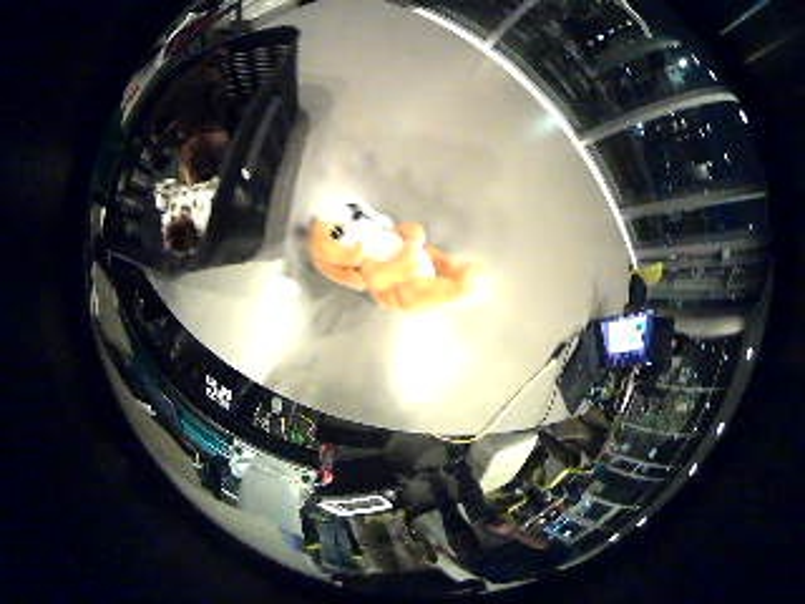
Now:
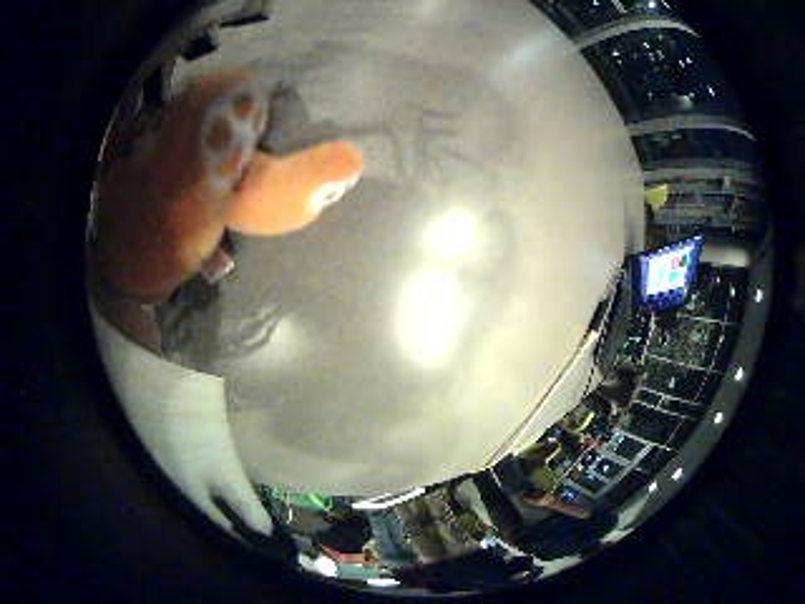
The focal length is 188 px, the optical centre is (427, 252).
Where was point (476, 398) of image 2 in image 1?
[490, 366]
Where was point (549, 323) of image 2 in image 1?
[526, 341]
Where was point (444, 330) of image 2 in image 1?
[486, 326]
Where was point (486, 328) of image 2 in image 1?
[499, 331]
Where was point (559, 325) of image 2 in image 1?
[531, 345]
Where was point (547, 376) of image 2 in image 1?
[523, 374]
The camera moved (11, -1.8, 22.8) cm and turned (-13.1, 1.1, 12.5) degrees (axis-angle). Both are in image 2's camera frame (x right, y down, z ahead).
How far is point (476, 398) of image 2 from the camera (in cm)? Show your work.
Match in image 1: (490, 366)
Lens distortion: too large to triangulate
Depth by eye ≈ 13.8 cm
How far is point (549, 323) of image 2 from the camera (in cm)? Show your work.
Match in image 1: (526, 341)
Lens distortion: too large to triangulate
Depth by eye ≈ 17.3 cm
